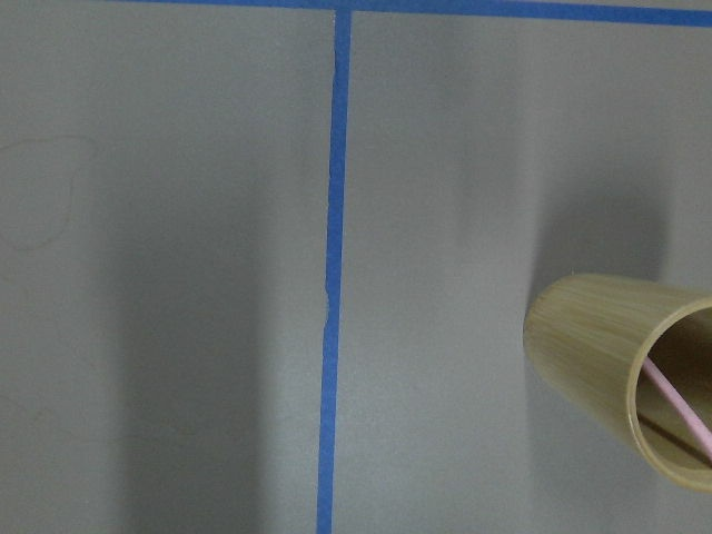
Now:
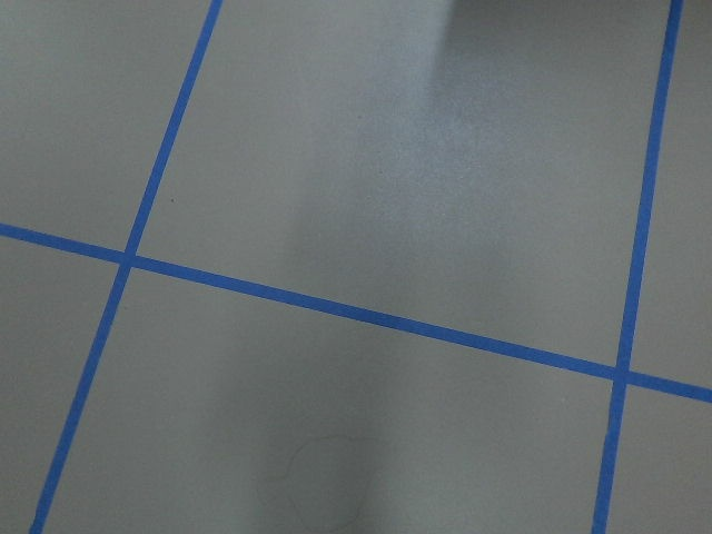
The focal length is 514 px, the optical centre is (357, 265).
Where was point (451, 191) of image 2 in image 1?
out of view
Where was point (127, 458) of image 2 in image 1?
out of view
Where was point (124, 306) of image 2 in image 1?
out of view
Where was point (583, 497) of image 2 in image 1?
[315, 151]
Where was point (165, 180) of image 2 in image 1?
out of view
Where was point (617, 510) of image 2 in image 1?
[355, 157]
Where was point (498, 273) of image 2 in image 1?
out of view
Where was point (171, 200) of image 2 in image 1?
out of view
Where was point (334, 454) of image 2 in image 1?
[24, 163]
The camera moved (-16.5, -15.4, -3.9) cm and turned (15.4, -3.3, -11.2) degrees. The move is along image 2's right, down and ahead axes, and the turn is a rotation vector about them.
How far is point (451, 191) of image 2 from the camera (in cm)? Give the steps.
Same point in image 1: out of view, so can't triangulate
Depth: about 42.2 cm
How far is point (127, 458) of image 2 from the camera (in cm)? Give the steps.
Same point in image 1: out of view, so can't triangulate
Depth: about 39.0 cm
